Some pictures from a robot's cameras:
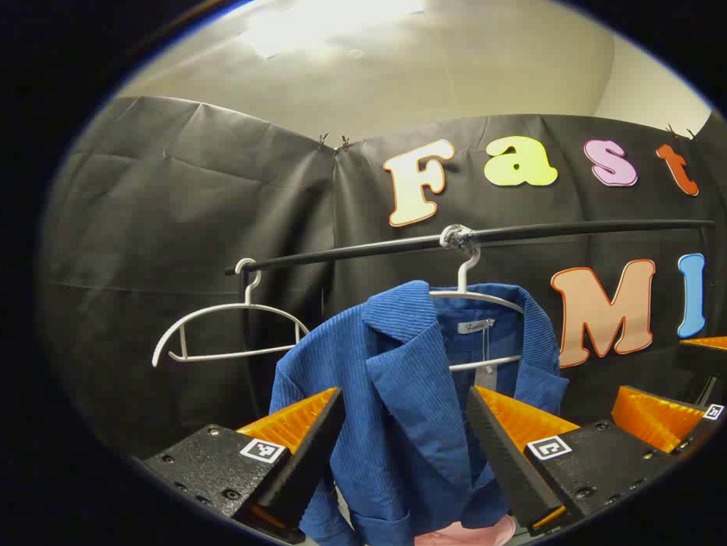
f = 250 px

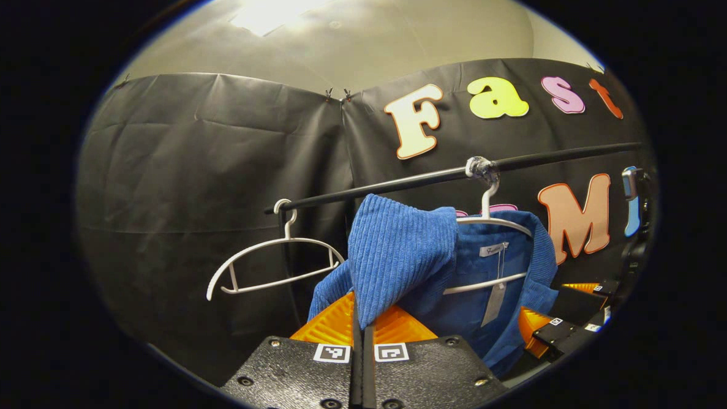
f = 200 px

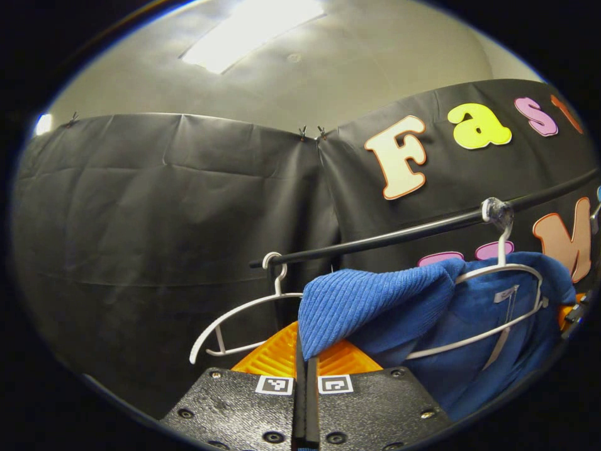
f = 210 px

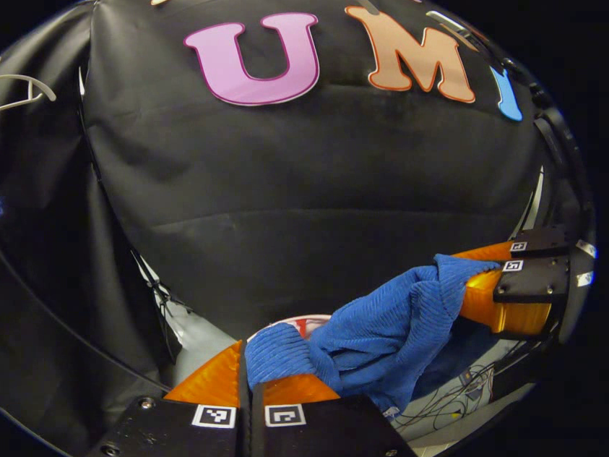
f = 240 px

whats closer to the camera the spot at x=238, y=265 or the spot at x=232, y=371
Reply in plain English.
I'd say the spot at x=232, y=371.

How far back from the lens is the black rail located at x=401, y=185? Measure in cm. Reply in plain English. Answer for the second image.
Approximately 23.1 cm.

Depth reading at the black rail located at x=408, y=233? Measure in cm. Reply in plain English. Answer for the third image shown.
That's 18.9 cm.

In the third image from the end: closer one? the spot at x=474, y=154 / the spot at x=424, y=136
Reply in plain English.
The spot at x=474, y=154 is closer to the camera.

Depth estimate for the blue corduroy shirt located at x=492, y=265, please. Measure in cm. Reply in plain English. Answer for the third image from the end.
About 19.0 cm.

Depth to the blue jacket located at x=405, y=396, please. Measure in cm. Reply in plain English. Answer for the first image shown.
Looks like 15.0 cm.

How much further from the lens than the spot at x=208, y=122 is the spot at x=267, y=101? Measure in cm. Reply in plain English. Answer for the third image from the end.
15.8 cm behind.

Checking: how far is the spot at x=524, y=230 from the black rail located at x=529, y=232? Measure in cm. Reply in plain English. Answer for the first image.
Somewhere around 0.6 cm.

